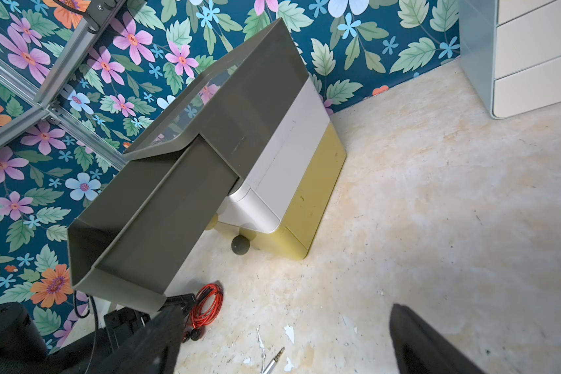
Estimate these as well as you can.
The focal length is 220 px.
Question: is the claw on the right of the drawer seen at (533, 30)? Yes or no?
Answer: No.

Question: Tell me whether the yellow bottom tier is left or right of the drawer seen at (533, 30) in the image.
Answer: Left.

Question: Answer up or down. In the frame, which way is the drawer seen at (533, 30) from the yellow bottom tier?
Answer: Up.

